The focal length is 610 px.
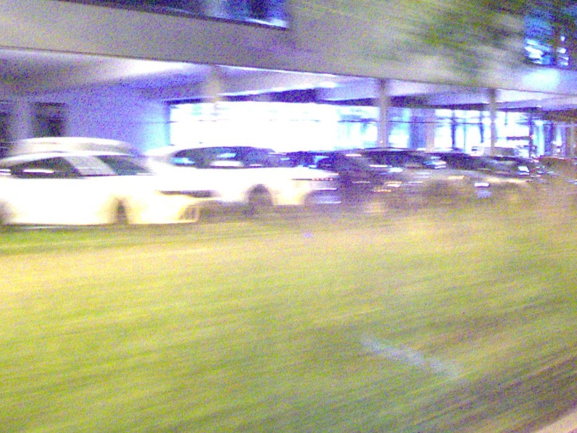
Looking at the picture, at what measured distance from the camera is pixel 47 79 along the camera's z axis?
2133 centimetres

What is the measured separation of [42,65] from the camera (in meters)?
19.2

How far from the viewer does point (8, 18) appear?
37.9 feet

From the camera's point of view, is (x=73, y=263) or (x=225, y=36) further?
(x=225, y=36)

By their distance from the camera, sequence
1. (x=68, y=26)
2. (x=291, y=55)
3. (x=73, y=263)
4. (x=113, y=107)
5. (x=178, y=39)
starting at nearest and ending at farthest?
(x=73, y=263), (x=68, y=26), (x=178, y=39), (x=291, y=55), (x=113, y=107)

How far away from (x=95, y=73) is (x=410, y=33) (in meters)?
15.0

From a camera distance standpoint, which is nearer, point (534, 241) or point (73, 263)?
point (534, 241)

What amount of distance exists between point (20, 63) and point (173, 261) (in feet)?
46.2

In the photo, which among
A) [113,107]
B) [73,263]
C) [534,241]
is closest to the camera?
[534,241]

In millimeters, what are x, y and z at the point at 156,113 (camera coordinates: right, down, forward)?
(-6078, -4617, 28336)

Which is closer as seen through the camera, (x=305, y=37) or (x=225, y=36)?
(x=225, y=36)

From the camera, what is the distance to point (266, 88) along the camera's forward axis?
72.7 ft

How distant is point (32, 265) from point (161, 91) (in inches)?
839

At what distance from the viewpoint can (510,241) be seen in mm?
5198

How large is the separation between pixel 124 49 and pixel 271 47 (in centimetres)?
386

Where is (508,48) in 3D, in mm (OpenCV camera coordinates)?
(2221, -1626, 5979)

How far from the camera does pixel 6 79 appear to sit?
2372 centimetres

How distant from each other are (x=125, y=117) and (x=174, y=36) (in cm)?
1441

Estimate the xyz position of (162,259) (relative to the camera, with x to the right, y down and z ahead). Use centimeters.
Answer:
(-153, 49, 760)

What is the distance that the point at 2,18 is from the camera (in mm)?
11517

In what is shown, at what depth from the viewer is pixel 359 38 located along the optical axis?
5820mm

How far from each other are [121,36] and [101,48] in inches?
20.9

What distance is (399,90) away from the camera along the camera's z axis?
24.9 metres
